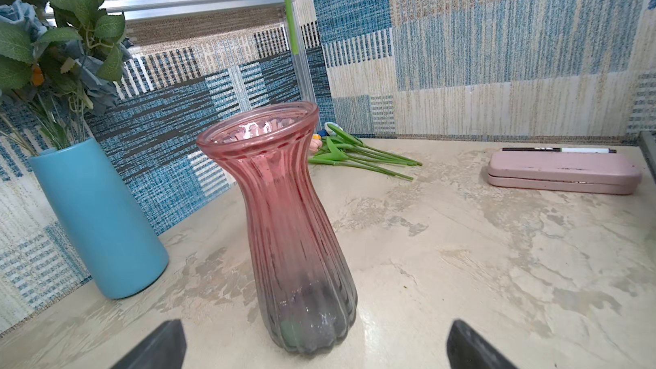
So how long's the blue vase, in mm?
Physically, the blue vase is about 210 millimetres in length.

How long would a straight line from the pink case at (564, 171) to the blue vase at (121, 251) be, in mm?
The straight-line distance between the pink case at (564, 171) and the blue vase at (121, 251) is 637 millimetres.

